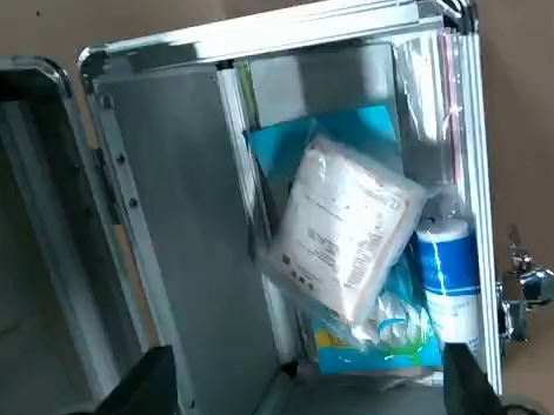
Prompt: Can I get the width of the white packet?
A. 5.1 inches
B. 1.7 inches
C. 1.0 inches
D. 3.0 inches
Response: D

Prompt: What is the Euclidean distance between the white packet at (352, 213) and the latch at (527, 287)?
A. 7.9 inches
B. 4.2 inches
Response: B

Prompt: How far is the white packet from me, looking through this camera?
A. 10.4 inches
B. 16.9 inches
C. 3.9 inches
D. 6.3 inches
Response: A

